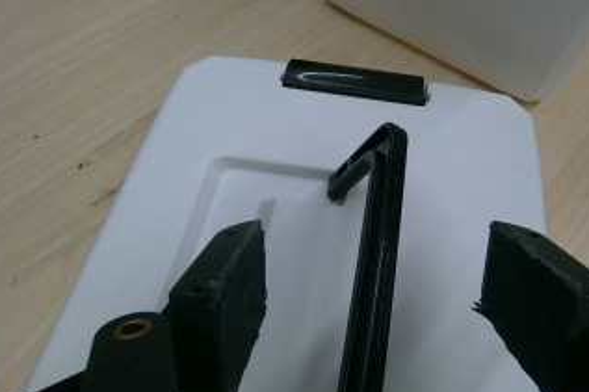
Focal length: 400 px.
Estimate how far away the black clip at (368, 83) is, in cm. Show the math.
True span ≈ 6.8 cm
Opposite edges: (285, 72), (425, 91)
Span in pixels = √((425 − 285)² + (91 − 72)²) = 141 px
Depth = focal length × true span / span in pixels = 400 × 6.8 / 141 = 19.3 cm
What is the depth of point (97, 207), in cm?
19.1
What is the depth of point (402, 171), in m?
0.115
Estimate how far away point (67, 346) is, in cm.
13.8
